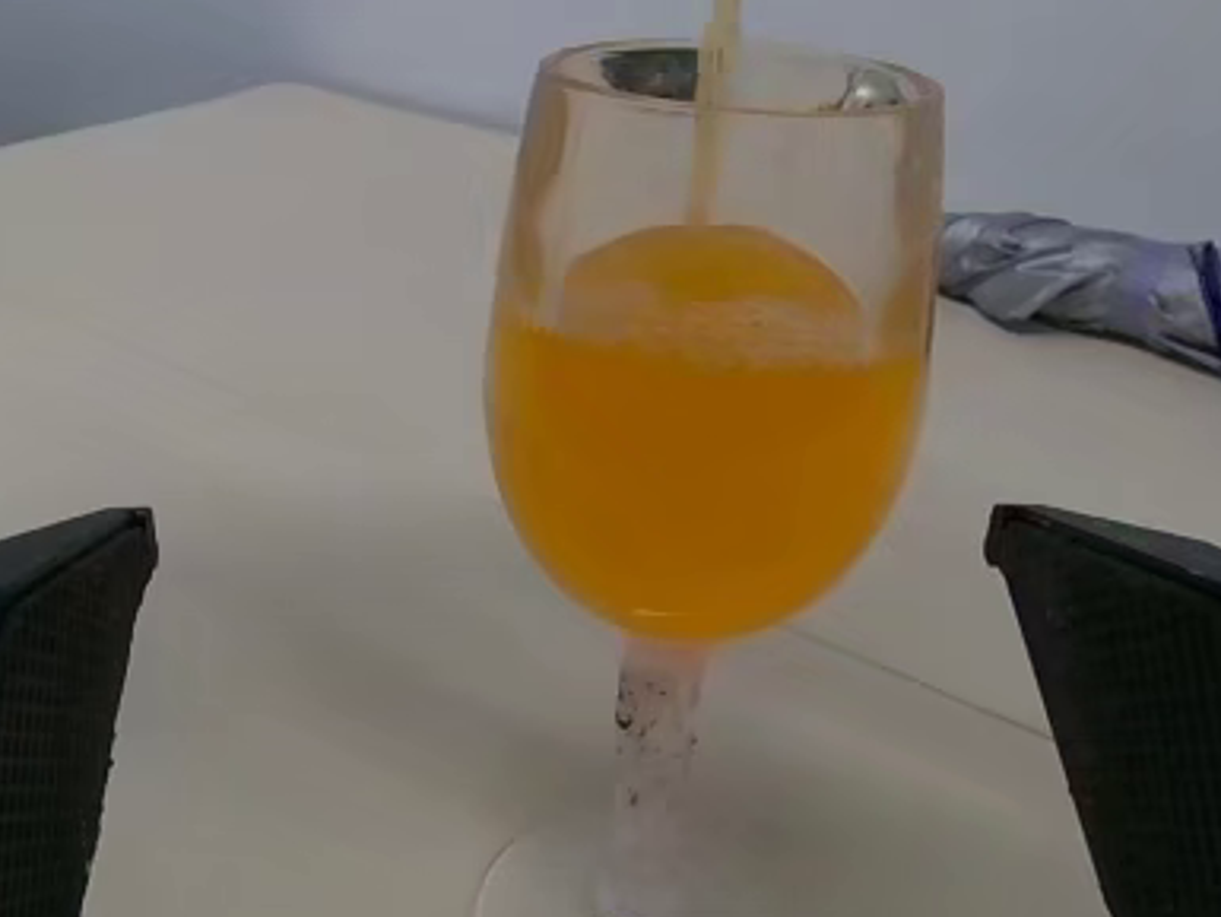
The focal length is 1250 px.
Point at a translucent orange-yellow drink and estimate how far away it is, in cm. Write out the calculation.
Position in the image: (705, 426)
Edges: (493, 433), (914, 433)
Size in the image = 914 - 493 = 421 px
Actual size ≈ 6.7 cm
Distance from the camera = focal length * actual size / size in the image = 1250 * 6.7 / 421 = 19.9 cm
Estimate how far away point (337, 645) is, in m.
0.343
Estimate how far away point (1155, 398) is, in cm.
49.1
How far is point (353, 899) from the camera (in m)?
0.265
